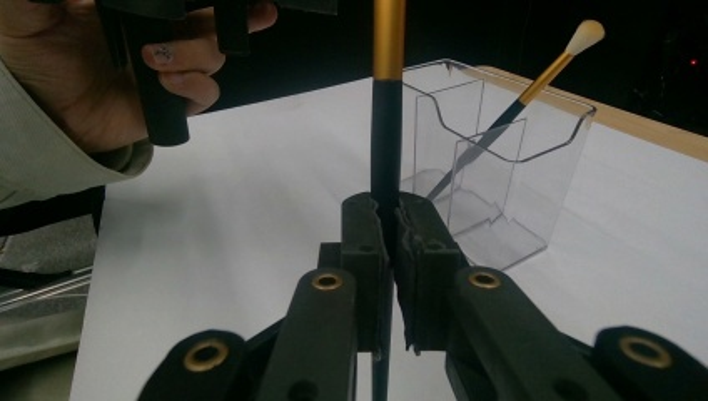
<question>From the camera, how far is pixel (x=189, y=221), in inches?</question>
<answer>11.9in</answer>
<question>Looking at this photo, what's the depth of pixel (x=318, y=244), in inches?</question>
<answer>10.6in</answer>
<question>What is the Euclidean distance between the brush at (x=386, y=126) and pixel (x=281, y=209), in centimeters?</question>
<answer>23.9cm</answer>
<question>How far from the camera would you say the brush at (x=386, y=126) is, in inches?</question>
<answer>3.1in</answer>
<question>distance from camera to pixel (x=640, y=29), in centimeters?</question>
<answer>125.5cm</answer>
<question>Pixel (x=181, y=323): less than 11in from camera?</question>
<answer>yes</answer>
